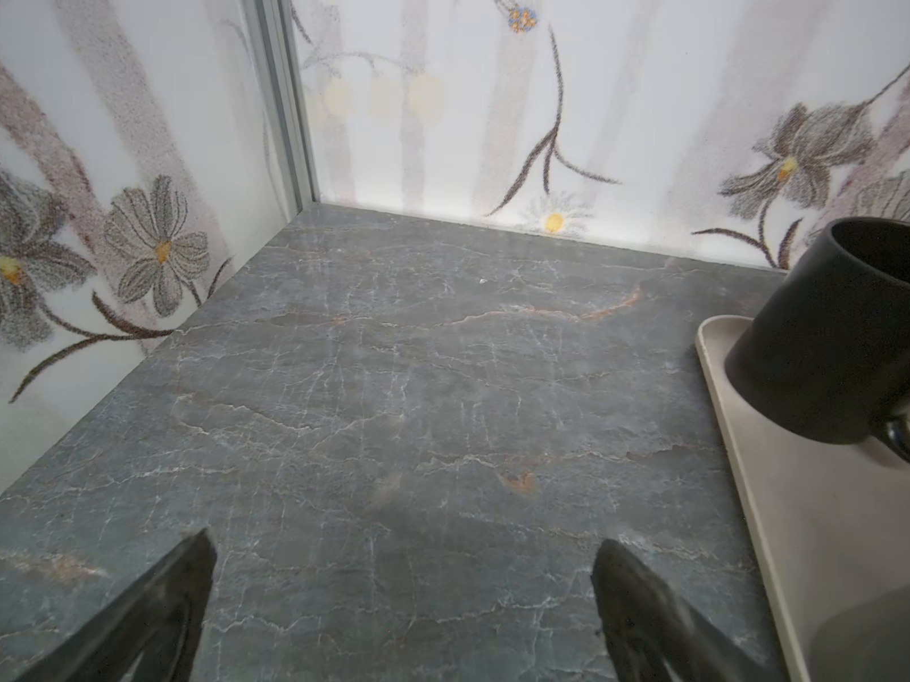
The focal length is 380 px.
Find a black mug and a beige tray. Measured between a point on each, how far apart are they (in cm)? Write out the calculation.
Black mug: at (831, 363), depth: about 20.5 cm
Beige tray: at (839, 507), depth: about 20.0 cm
Offset in the image plane: about 7.1 cm
Depth offset = 20.5 - 20.0 = 0.5 cm
Distance = sqrt(offset in the image plane^2 + depth offset^2) = sqrt(7.1^2 + 0.5^2) = 7.1 cm
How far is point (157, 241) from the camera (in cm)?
33.5
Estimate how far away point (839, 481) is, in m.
0.211
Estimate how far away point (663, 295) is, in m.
0.331
